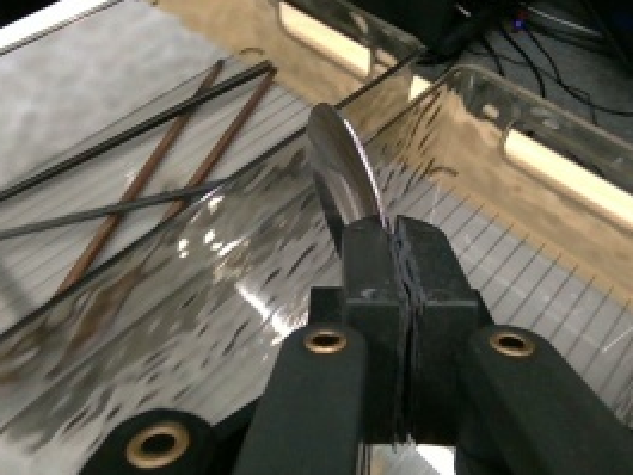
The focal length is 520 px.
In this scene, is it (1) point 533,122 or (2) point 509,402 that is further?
(1) point 533,122

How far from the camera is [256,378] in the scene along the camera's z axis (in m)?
0.25

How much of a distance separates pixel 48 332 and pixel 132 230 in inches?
4.38

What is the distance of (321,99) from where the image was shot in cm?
35.1

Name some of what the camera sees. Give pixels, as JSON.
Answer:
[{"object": "spoon", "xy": [345, 177]}]

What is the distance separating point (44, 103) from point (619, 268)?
332mm

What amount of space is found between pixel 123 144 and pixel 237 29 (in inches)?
4.70

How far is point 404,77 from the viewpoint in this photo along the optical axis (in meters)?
0.27

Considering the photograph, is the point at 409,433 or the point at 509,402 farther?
the point at 409,433

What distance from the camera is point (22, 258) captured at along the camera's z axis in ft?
0.94

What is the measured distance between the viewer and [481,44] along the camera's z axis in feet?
4.86

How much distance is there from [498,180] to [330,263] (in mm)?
106

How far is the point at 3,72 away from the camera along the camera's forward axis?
27.7 cm

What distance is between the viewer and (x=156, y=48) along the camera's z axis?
0.33 m

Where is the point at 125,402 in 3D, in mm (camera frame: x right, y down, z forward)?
(-74, 64, 207)

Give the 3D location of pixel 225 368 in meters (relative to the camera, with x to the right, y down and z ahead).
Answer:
(-0.043, 0.062, 0.250)

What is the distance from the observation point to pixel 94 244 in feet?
0.94

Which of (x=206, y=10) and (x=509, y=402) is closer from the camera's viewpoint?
(x=509, y=402)
